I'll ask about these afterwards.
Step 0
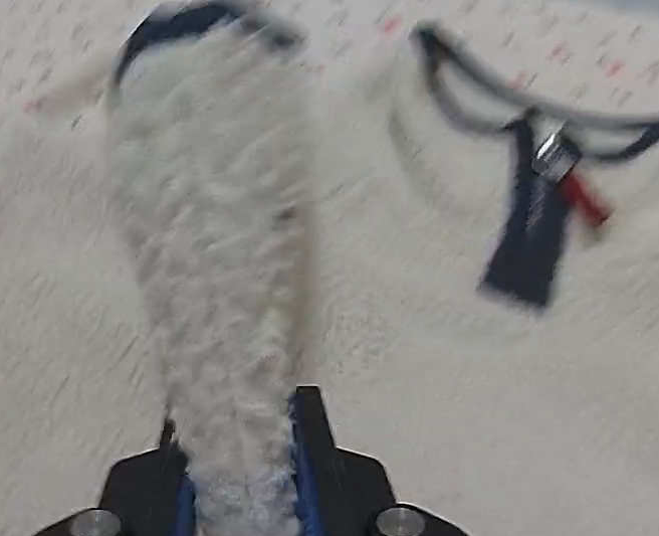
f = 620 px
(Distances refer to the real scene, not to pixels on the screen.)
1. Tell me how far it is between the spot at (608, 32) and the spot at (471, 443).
30.0 centimetres
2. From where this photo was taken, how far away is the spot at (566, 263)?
24.5 centimetres
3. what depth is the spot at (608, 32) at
36.6 centimetres
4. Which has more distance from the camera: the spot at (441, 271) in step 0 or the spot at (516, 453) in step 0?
the spot at (441, 271) in step 0
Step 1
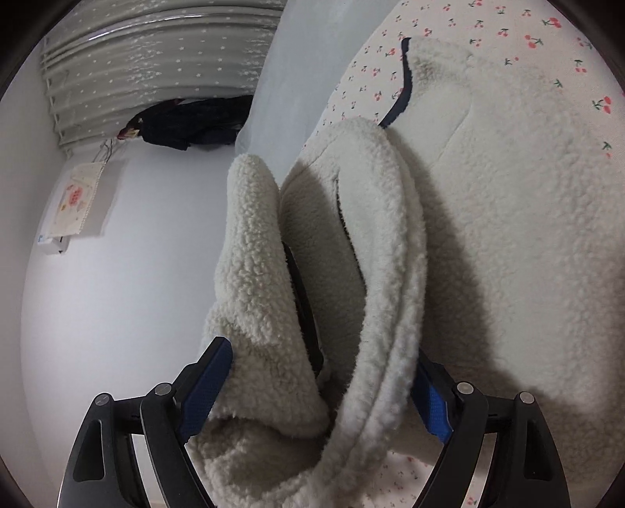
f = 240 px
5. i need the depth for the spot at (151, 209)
155.8 centimetres
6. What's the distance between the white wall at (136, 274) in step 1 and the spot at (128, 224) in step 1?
44.8 centimetres
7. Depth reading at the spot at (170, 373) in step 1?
121.2 centimetres
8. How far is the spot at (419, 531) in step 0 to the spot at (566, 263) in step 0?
18.8 centimetres
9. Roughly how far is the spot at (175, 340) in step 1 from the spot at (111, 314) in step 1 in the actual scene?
51.8 centimetres
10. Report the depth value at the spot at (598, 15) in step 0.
38.0 centimetres
